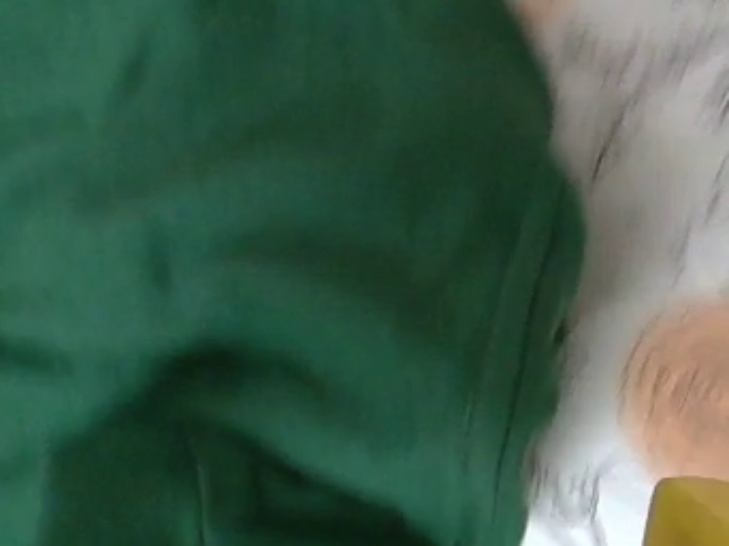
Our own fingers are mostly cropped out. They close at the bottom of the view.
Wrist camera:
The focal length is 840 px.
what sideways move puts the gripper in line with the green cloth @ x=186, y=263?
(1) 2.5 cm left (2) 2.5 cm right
(1)
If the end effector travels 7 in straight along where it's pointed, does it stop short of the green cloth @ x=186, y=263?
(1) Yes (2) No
(2)
